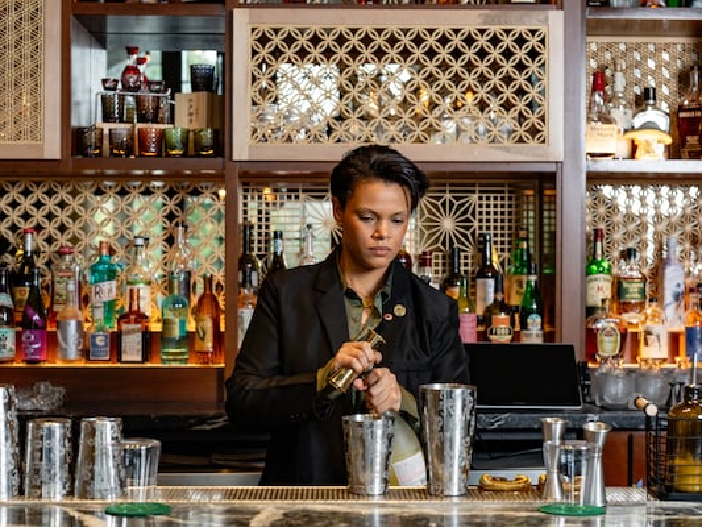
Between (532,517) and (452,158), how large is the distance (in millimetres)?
1902

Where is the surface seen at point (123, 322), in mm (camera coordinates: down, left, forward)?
(182, 707, 3828)

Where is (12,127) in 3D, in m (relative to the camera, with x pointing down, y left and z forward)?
(-0.40, 1.00, 3.66)

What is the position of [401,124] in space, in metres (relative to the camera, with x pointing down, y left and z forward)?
(-0.41, -0.15, 3.65)

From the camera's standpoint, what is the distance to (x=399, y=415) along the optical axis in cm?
235

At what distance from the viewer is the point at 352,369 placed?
210 cm

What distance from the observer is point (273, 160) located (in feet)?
11.9

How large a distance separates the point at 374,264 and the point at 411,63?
4.29 ft

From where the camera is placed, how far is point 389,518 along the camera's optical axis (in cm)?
183

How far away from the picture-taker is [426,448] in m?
2.03

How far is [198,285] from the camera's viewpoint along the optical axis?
3.97 metres

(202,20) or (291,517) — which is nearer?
(291,517)

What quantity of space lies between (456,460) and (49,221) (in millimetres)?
2347

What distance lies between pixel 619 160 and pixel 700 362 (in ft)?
2.24

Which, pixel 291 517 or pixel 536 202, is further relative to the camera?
pixel 536 202

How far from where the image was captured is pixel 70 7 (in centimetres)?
367

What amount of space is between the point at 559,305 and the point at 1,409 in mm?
2053

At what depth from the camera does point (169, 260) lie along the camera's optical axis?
3.99m

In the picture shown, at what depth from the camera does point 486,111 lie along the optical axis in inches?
144

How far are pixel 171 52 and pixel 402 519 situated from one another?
255 centimetres

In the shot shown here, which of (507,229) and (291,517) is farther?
(507,229)
